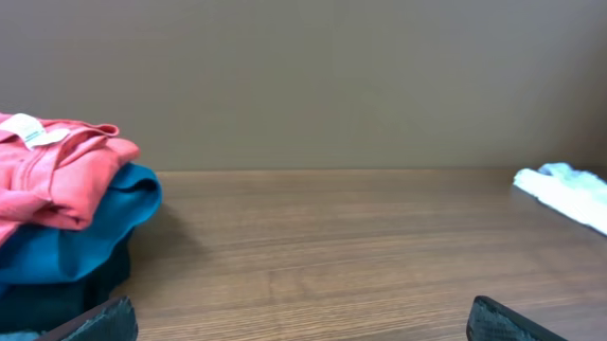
For alignment with the fabric at (46, 254), the direction of travel is left.
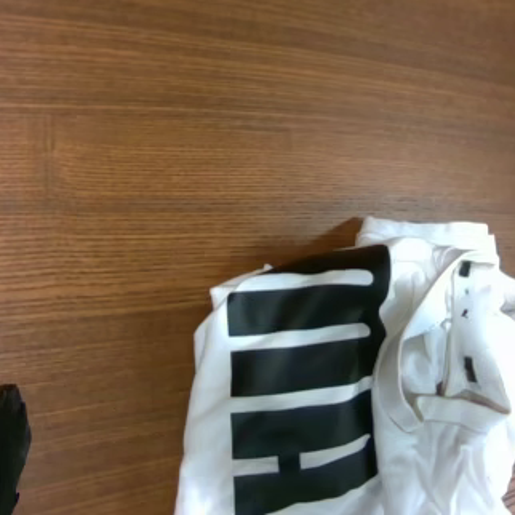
For alignment with the white fabric at (461, 312), the direction of travel is right.
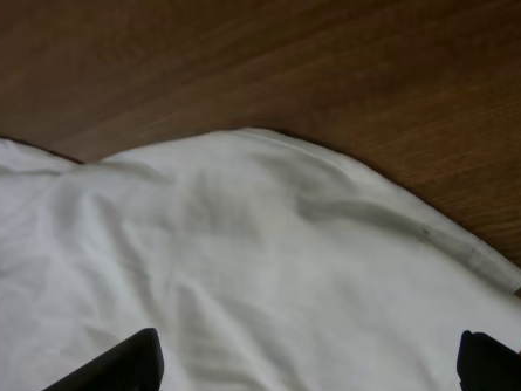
For alignment with the white fabric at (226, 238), the direction of travel is left.
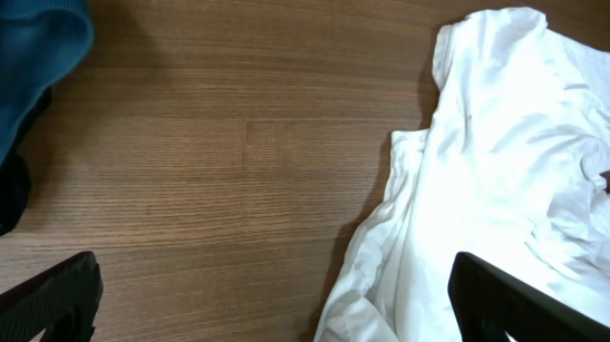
For alignment with the cloth at (494, 193), the direction of travel is right.
